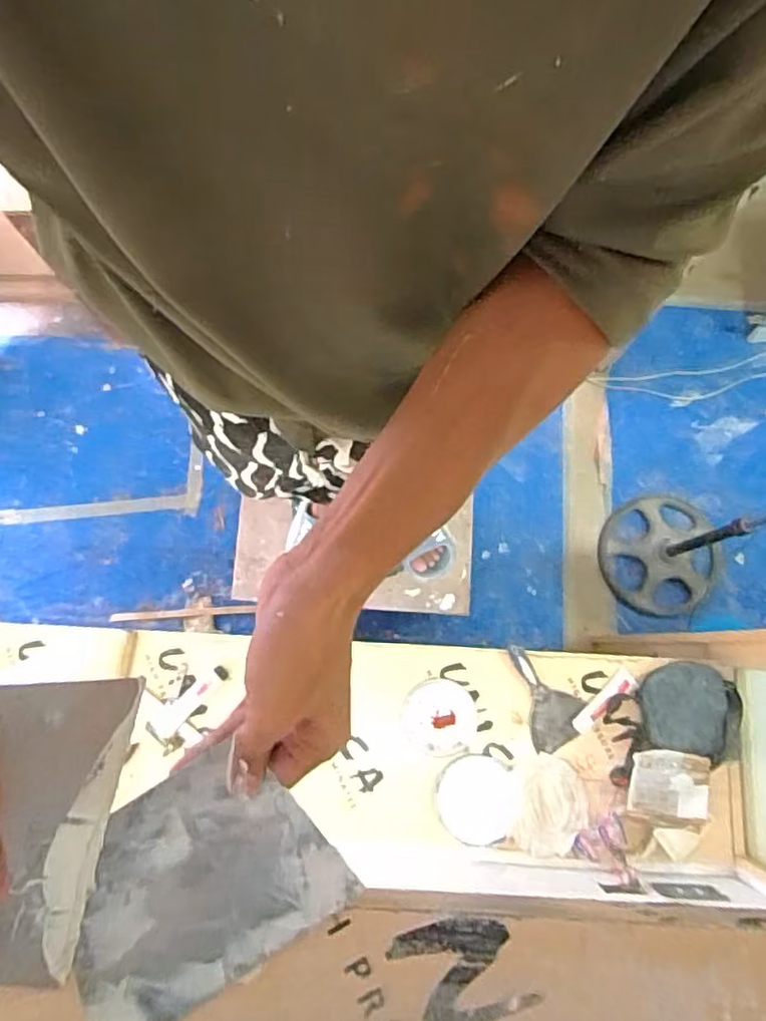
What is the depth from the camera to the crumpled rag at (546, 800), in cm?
133.6
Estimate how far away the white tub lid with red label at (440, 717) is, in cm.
138.1
